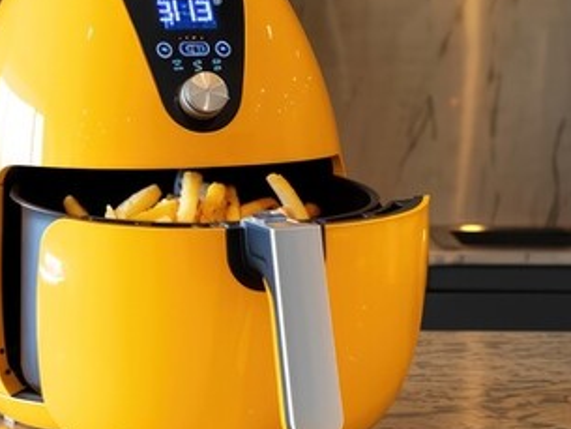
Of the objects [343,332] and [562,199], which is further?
[562,199]

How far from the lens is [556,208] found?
3527mm

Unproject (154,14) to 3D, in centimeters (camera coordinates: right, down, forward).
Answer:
(-8, -13, 134)

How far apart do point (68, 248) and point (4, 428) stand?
0.72ft

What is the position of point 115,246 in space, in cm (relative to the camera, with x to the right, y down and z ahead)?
(-10, 2, 120)

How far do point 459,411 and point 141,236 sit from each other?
0.35 meters

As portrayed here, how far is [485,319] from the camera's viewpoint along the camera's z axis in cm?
300

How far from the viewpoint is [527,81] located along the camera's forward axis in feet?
11.4

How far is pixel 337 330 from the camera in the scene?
1246 mm

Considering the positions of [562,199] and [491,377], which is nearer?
[491,377]

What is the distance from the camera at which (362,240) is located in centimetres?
124

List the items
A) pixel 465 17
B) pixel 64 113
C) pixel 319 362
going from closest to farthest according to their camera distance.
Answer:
pixel 319 362, pixel 64 113, pixel 465 17

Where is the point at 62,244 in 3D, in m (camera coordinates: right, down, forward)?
(-0.13, 0.02, 1.22)

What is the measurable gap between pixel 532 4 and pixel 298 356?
2.40 metres

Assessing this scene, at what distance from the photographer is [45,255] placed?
4.05ft

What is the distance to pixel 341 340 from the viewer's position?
1.25 meters

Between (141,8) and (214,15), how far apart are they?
50mm

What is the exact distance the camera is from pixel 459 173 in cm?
351

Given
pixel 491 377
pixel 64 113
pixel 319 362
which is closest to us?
pixel 319 362

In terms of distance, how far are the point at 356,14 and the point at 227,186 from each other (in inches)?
82.3

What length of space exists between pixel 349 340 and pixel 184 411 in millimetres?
110

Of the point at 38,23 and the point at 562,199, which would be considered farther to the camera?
the point at 562,199

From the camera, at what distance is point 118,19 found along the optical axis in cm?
133
